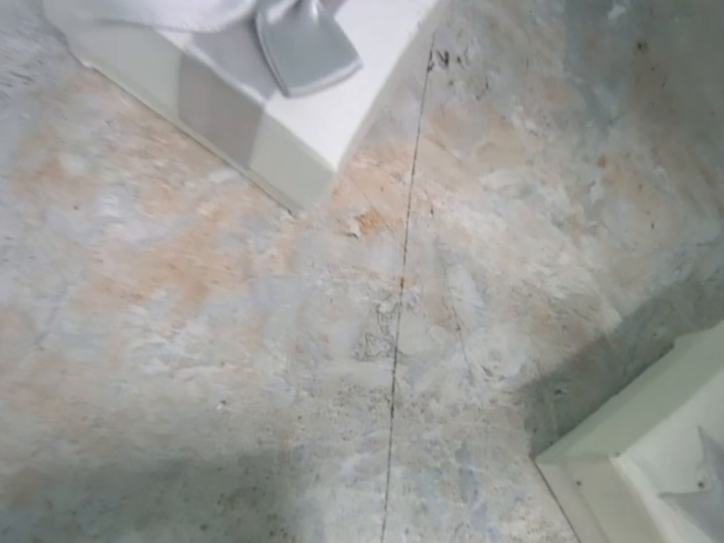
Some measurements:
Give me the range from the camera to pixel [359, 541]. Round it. 0.13 m
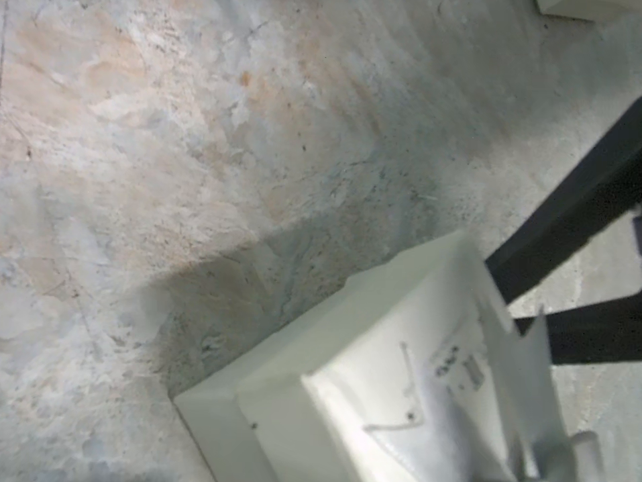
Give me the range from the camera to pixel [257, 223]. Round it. 0.13 m
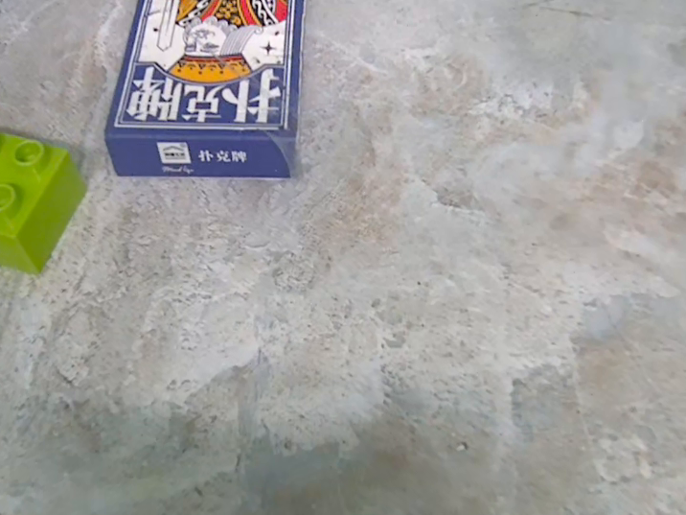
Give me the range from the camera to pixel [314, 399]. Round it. 0.18 m
